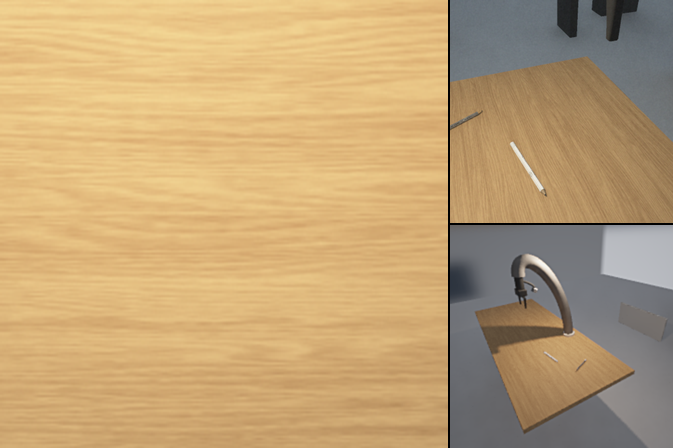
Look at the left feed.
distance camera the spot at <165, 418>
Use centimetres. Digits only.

46.5

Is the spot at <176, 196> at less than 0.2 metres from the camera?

no

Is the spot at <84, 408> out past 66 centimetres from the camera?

no

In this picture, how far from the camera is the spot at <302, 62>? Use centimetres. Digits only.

39.5

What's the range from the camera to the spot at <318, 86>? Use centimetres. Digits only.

40.2

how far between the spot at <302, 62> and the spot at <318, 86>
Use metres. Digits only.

0.016

